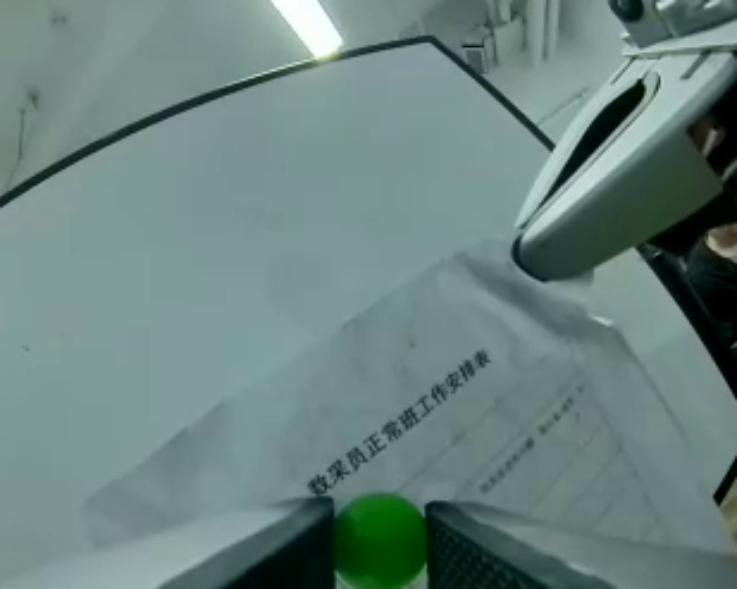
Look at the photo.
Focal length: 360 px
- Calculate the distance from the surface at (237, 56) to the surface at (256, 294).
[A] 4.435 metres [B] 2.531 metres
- B
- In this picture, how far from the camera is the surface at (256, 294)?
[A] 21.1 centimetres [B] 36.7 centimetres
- B
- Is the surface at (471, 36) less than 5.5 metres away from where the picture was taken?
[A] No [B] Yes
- B
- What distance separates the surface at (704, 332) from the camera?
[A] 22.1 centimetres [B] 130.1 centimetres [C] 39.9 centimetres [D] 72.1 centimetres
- C
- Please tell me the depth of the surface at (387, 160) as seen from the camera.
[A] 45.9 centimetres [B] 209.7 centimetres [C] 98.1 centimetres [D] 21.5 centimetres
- A
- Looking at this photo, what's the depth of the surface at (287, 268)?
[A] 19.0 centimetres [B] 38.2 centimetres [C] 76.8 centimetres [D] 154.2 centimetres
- B
